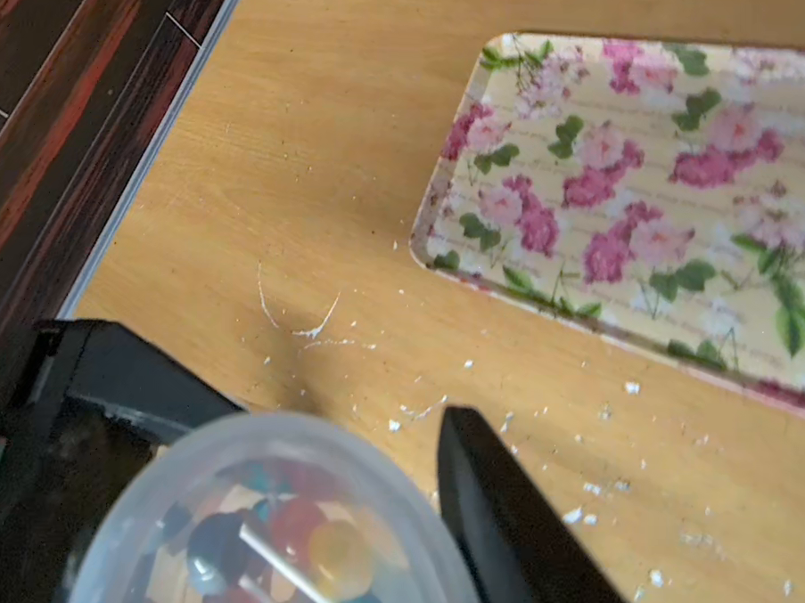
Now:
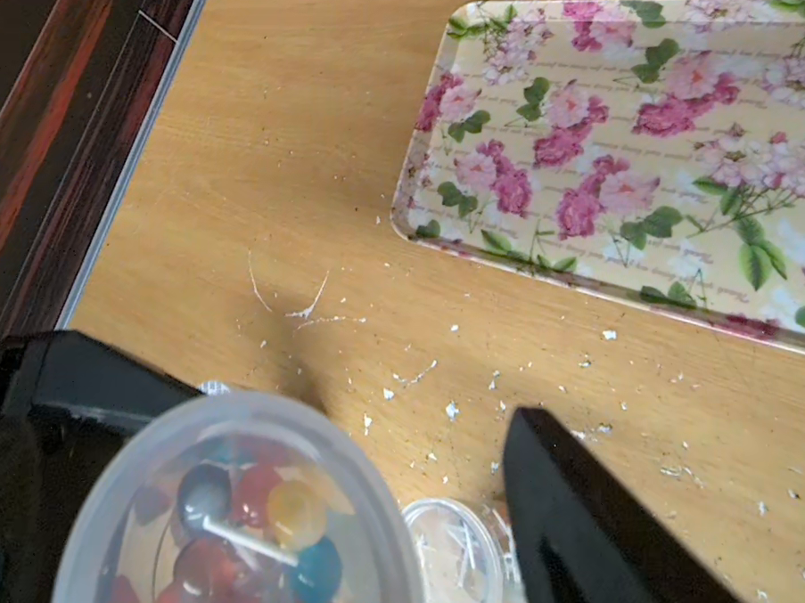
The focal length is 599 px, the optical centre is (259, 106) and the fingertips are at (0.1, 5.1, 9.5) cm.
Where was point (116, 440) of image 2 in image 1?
[144, 447]
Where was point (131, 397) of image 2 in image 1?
[170, 403]
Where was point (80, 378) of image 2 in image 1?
[119, 375]
